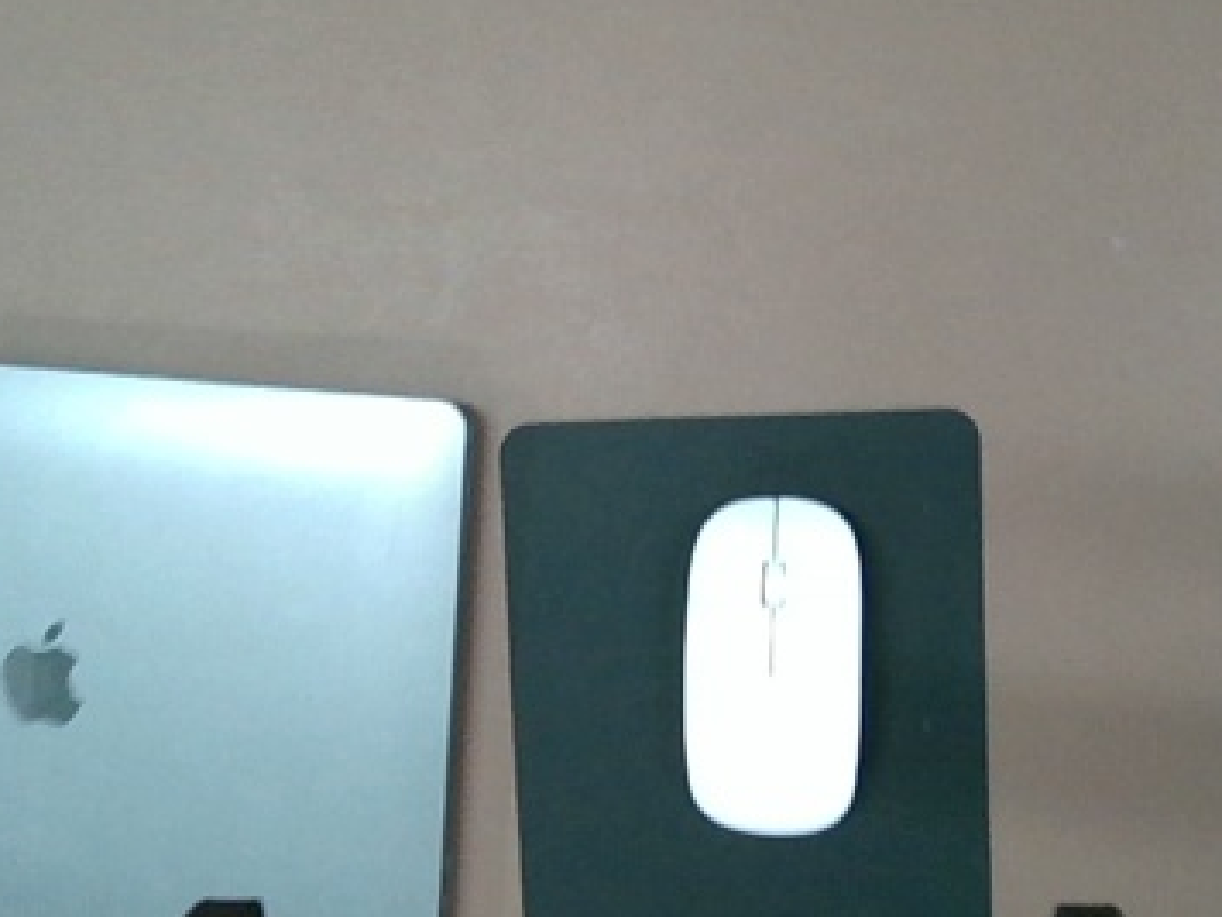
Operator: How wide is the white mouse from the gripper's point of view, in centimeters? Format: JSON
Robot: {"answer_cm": 5.7}
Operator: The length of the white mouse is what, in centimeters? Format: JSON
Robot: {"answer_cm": 11.2}
